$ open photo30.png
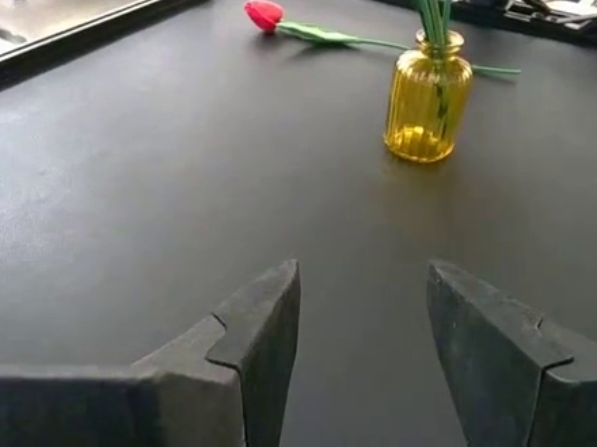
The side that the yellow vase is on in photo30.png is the right.
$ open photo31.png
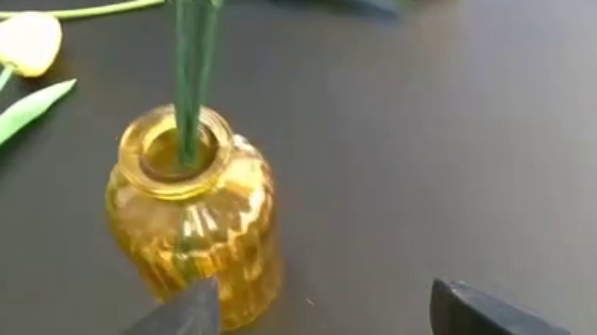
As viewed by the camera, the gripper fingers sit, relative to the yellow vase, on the right.
